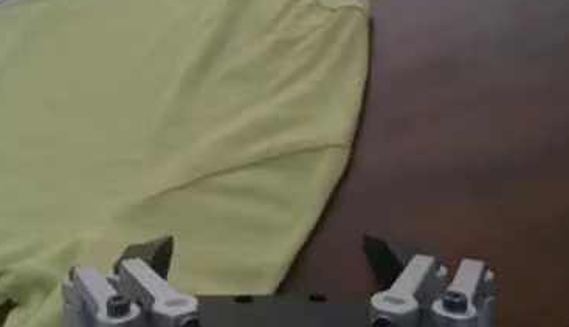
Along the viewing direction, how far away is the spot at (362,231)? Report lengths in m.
0.255
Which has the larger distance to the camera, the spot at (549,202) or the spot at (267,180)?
spot at (267,180)
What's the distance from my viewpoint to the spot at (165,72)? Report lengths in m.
0.395
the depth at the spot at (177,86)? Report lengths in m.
0.378
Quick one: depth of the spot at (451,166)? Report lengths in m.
0.262
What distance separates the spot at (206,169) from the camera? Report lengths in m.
0.312
